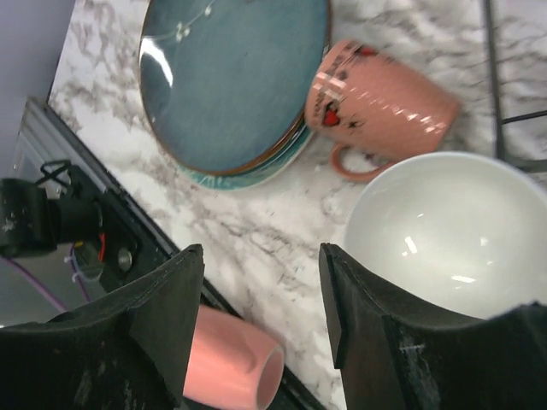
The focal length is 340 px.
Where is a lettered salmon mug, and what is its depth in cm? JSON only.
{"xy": [369, 102], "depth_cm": 21.0}
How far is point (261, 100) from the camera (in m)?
0.282
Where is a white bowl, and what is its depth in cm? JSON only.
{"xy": [449, 225], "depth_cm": 24.4}
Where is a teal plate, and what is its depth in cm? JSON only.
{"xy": [232, 183], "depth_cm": 31.7}
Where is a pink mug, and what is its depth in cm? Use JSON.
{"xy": [236, 365], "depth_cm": 27.6}
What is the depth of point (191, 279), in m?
0.125
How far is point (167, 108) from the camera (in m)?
0.335
